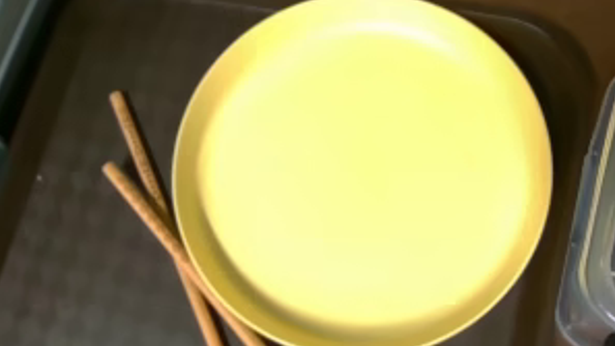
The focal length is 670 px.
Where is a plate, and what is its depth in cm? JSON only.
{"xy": [365, 148], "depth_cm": 35.0}
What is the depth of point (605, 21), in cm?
34.1
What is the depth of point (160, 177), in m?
0.377
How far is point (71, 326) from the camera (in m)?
0.365
